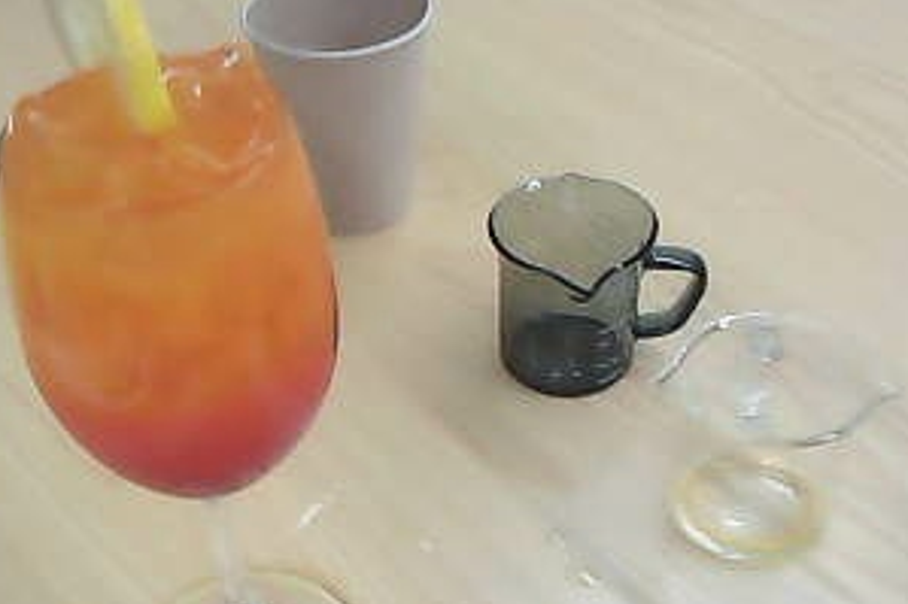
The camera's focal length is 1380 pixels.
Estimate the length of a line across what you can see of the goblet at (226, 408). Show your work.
Physical size: about 6.0 cm
Opposite edges: (72, 433), (327, 392)
Size in pixels = sqrt((327 - 72)^2 + (433 - 392)^2) = 258 px
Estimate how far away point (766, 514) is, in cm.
46.7
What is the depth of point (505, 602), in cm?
45.2
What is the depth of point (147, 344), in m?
0.296
